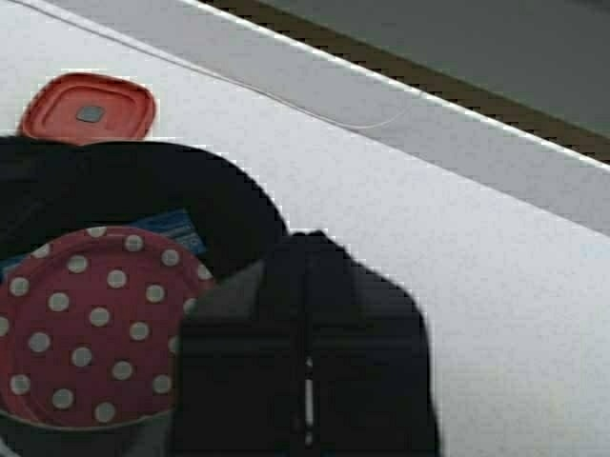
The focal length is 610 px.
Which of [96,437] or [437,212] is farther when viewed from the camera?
[437,212]

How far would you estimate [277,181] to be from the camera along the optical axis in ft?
2.399

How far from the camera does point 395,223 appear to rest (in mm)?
721

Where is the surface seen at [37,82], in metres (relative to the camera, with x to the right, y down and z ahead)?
(-0.371, -0.168, 0.766)

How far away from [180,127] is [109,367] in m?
0.329

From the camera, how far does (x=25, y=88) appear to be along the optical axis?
0.756m

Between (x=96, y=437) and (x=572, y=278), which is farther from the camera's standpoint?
(x=572, y=278)

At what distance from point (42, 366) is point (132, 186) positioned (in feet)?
0.621

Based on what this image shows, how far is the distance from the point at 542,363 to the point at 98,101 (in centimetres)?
59.7

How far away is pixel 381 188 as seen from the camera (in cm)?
75.3

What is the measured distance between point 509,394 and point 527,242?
20.2 centimetres

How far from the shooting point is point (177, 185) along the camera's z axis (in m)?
0.621

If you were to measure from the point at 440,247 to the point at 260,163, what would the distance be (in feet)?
0.782

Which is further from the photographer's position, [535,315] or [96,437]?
[535,315]

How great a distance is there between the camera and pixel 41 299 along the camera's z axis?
55.4 cm

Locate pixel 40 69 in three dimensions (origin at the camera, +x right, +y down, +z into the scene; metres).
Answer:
(-0.376, -0.189, 0.784)

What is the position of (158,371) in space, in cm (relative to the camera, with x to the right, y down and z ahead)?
(-15.6, 14.2, 54.9)

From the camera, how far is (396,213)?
2.396 ft

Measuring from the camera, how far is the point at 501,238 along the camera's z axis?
729 mm

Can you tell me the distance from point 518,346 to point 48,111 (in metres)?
0.601

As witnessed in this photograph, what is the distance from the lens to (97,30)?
82.1 centimetres
